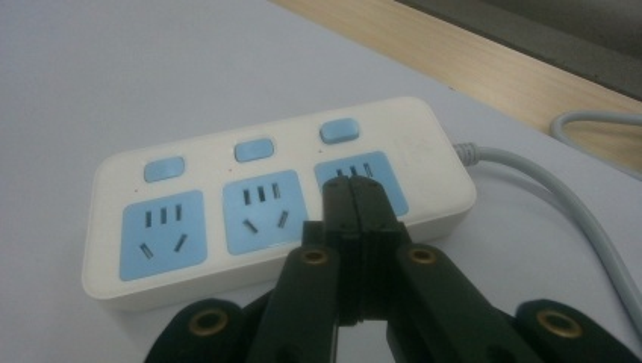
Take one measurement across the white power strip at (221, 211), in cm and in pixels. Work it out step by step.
Physical size ≈ 16.6 cm
Edge pixels: (86, 240), (458, 163)
Apparent size = sqrt((458 - 86)^2 + (240 - 163)^2) = 380 px
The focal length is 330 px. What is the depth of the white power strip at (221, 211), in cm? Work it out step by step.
Depth = focal length * physical size / apparent size = 330 * 16.6 / 380 = 14.4 cm
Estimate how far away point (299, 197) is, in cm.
14.4
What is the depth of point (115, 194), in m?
0.15
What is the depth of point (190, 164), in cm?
15.4
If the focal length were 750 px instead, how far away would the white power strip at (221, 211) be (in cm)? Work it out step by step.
Depth = focal length * physical size / apparent size = 750 * 16.6 / 380 = 32.8 cm
